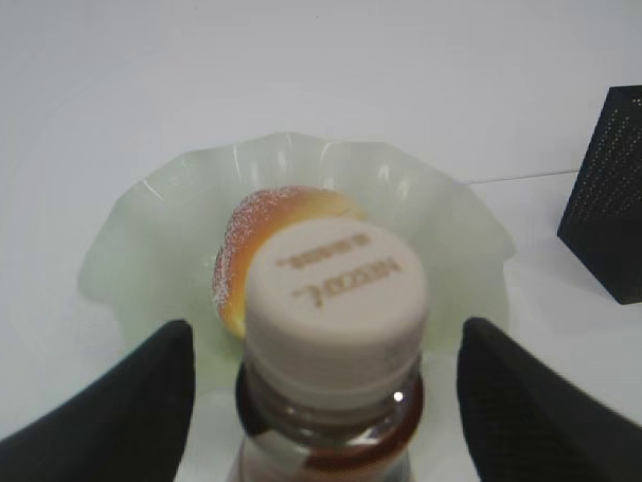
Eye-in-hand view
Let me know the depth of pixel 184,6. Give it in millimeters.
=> That's 781 millimeters.
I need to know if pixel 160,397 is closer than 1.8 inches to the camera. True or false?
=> False.
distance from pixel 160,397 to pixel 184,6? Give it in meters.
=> 0.804 meters
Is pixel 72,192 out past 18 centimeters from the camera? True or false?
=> True.
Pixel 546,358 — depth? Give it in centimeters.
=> It's about 28.5 centimeters away.
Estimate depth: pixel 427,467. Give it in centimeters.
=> Close to 23.5 centimeters.
